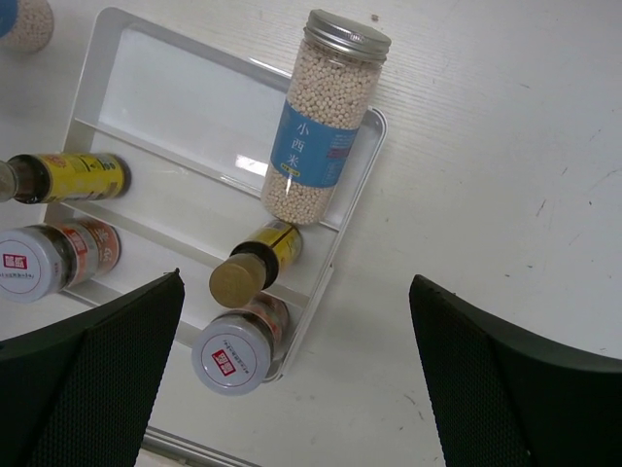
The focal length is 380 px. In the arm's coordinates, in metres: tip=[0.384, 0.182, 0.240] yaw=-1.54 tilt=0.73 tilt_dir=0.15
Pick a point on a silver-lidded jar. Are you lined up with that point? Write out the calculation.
Silver-lidded jar: at (342, 53)
Going straight down, the gripper lands at: (330, 219)
Gap right in the image ≈ 0.013 m
Gap up in the image ≈ 0.118 m
Image right, in the arm's axes = (cos(yaw), sin(yaw)) = (cos(-1.54), sin(-1.54)) = (0.031, -1.000)
Image up, in the arm's axes = (-sin(yaw), cos(yaw)) = (1.000, 0.031)
Move = gap right × image right + gap up × image up = 0.013 × (0.031, -1.000) + 0.118 × (1.000, 0.031) = (0.118, -0.009) m
New position = tip + move = (0.384, 0.182) + (0.118, -0.009) = (0.502, 0.173) m
Distance to move = √(0.118² + (-0.009)²) = 0.118 m
Lined up (within 0.02 m)? 0.118 ≥ 0.02, so no
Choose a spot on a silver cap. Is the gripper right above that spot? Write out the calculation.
Silver cap: at (360, 41)
Going straight down, the gripper lands at: (330, 219)
Gap right in the image ≈ 0.024 m
Gap up in the image ≈ 0.123 m
Image right, in the arm's axes = (cos(yaw), sin(yaw)) = (cos(-1.54), sin(-1.54)) = (0.031, -1.000)
Image up, in the arm's axes = (-sin(yaw), cos(yaw)) = (1.000, 0.031)
Move = gap right × image right + gap up × image up = 0.024 × (0.031, -1.000) + 0.123 × (1.000, 0.031) = (0.124, -0.020) m
New position = tip + move = (0.384, 0.182) + (0.124, -0.020) = (0.508, 0.162) m
Distance to move = √(0.124² + (-0.020)²) = 0.126 m
Lined up (within 0.02 m)? 0.126 ≥ 0.02, so no
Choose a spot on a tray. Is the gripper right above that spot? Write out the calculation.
Tray: at (187, 111)
Going straight down, the gripper lands at: (330, 219)
Gap right in the image ≈ -0.138 m
Gap up in the image ≈ 0.102 m
Image right, in the arm's axes = (cos(yaw), sin(yaw)) = (cos(-1.54), sin(-1.54)) = (0.031, -1.000)
Image up, in the arm's axes = (-sin(yaw), cos(yaw)) = (1.000, 0.031)
Move = gap right × image right + gap up × image up = -0.138 × (0.031, -1.000) + 0.102 × (1.000, 0.031) = (0.098, 0.141) m
New position = tip + move = (0.384, 0.182) + (0.098, 0.141) = (0.482, 0.323) m
Distance to move = √(0.098² + 0.141²) = 0.172 m
Lined up (within 0.02 m)? 0.172 ≥ 0.02, so no
